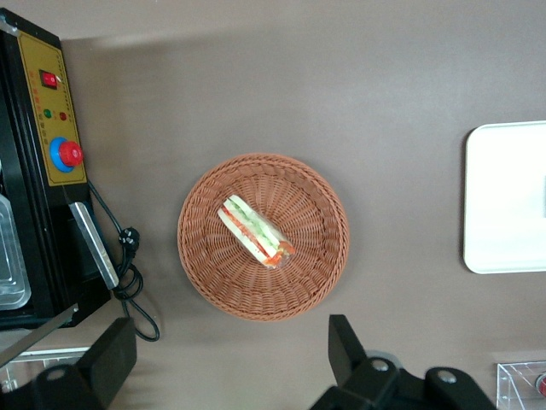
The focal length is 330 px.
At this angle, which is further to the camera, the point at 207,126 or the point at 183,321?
the point at 183,321

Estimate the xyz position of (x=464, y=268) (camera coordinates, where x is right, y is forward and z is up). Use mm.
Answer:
(353, 614, -110)

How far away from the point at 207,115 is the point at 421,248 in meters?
0.46

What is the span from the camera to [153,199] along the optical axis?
0.62 m

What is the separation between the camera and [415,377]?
0.11 m

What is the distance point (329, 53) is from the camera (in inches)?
22.58

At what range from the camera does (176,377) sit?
0.67 metres

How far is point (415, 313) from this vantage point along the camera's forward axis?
0.63 m

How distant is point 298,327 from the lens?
64.5cm

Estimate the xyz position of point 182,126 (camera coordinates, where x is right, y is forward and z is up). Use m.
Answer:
(-0.169, 0.603, 0.151)

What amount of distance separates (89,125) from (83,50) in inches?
5.20

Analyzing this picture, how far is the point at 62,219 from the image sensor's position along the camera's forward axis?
1.761 ft

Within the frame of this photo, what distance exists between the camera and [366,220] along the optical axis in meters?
0.61

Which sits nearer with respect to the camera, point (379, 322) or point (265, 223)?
point (265, 223)

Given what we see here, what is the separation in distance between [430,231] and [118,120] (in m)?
0.61

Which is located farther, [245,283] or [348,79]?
[245,283]

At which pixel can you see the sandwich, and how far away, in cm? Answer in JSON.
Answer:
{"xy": [256, 233], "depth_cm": 53.3}

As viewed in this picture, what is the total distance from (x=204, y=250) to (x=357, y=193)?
0.990ft
